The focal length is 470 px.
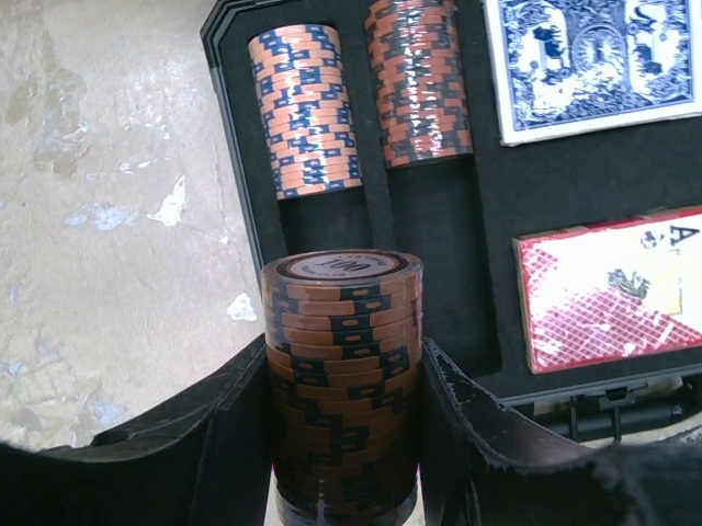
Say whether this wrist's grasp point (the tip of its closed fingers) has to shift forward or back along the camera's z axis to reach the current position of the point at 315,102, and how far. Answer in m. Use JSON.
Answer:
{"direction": "forward", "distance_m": 0.047}

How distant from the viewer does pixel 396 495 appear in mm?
113

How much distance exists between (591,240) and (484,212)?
1.95 inches

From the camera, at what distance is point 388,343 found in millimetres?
104

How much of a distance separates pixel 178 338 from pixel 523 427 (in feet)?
0.814

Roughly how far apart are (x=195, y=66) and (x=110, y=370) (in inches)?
7.33

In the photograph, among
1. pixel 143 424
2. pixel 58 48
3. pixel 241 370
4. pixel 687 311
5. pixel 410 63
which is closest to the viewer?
pixel 143 424

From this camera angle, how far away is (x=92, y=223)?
27.6 centimetres

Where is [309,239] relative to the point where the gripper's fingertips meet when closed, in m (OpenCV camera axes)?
(-0.020, -0.037, 0.093)

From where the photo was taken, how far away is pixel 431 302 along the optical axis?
0.245 metres

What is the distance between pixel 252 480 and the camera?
10.6cm

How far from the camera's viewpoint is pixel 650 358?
0.223m

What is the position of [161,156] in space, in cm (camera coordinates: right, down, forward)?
(-10.5, -6.0, 26.8)

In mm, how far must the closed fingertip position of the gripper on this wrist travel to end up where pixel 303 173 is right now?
83

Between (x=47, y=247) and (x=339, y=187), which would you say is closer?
(x=339, y=187)

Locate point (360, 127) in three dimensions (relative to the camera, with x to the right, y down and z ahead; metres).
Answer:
(0.004, -0.060, 0.211)

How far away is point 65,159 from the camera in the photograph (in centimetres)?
27.0

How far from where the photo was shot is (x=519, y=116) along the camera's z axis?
0.200 metres

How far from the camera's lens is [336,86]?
200 millimetres

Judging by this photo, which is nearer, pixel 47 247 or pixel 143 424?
pixel 143 424

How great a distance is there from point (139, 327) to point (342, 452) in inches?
8.60

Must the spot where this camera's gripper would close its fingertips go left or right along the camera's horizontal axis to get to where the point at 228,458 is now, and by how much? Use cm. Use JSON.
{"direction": "left", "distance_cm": 2.2}

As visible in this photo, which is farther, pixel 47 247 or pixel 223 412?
pixel 47 247

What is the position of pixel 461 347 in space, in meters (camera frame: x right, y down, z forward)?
(0.059, 0.045, 0.248)

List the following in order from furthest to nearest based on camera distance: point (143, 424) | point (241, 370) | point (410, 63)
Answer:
1. point (410, 63)
2. point (241, 370)
3. point (143, 424)

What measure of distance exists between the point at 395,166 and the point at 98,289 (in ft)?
0.638

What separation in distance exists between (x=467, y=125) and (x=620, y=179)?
76mm
